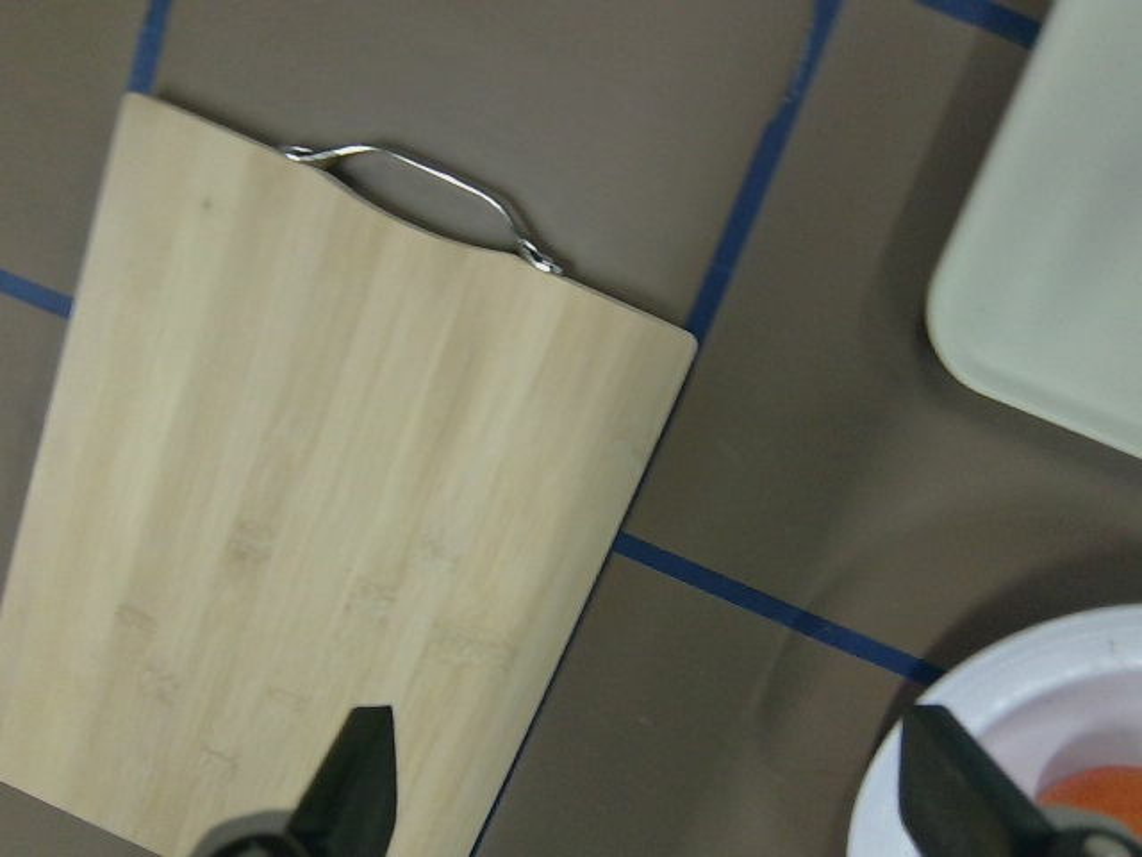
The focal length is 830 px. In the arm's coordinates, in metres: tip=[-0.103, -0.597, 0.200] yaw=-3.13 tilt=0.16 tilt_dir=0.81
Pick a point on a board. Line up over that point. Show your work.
Board: pixel (347, 445)
Where the gripper would land: (657, 464)
Offset right in the picture ≈ -0.135 m
Offset up in the picture ≈ 0.008 m
Picture right, in the arm's axes = (cos(yaw), sin(yaw)) = (cos(-3.13), sin(-3.13)) = (-1.000, -0.012)
Picture up, in the arm's axes = (-sin(yaw), cos(yaw)) = (0.012, -1.000)
Move = offset right · picture right + offset up · picture up = -0.135 · (-1.000, -0.012) + 0.008 · (0.012, -1.000) = (0.135, -0.006) m
Goal = tip + move = (-0.103, -0.597) + (0.135, -0.006) = (0.032, -0.603) m
Distance to move = √(0.135² + (-0.006)²) = 0.135 m
Already lined up (within 0.02 m)? 0.135 ≥ 0.02, so no
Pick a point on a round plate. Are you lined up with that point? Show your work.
Round plate: pixel (1048, 697)
Where the gripper would land: (657, 464)
Offset right in the picture ≈ 0.160 m
Offset up in the picture ≈ -0.090 m
Picture right, in the arm's axes = (cos(yaw), sin(yaw)) = (cos(-3.13), sin(-3.13)) = (-1.000, -0.012)
Picture up, in the arm's axes = (-sin(yaw), cos(yaw)) = (0.012, -1.000)
Move = offset right · picture right + offset up · picture up = 0.160 · (-1.000, -0.012) + (-0.090) · (0.012, -1.000) = (-0.161, 0.088) m
Goal = tip + move = (-0.103, -0.597) + (-0.161, 0.088) = (-0.264, -0.509) m
Distance to move = √((-0.161)² + 0.088²) = 0.183 m
Lined up (within 0.02 m)? 0.183 ≥ 0.02, so no
